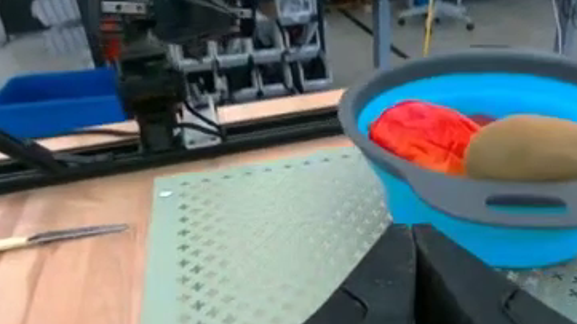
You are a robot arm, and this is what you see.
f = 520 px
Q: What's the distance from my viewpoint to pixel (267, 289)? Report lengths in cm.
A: 30.3
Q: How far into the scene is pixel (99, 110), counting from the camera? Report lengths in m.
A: 2.403
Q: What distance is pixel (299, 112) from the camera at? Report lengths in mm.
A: 860
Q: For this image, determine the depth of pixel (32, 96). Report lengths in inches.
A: 105.7
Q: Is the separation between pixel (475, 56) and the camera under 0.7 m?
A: yes
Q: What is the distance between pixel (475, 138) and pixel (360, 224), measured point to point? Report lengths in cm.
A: 12.1
